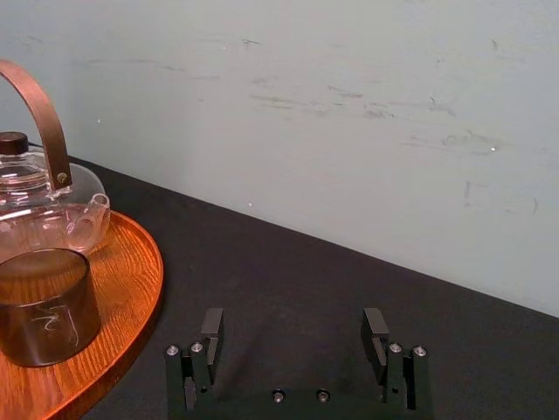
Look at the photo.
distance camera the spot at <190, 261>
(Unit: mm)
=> It's roughly 377 mm from the lens.
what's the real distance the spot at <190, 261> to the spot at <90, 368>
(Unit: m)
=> Roughly 0.150 m.
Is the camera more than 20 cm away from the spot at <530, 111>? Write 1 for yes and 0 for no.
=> 1
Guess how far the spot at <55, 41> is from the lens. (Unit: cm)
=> The depth is 53.6 cm.
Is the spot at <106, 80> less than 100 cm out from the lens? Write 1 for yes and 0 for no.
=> 1
